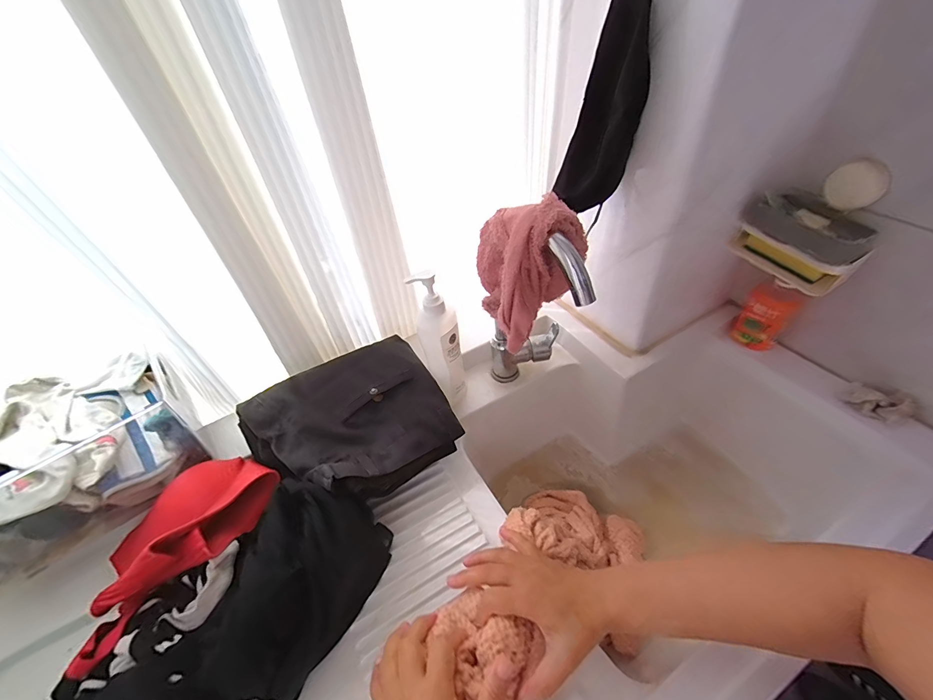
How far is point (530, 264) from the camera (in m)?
0.423
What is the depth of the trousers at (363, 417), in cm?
54.6
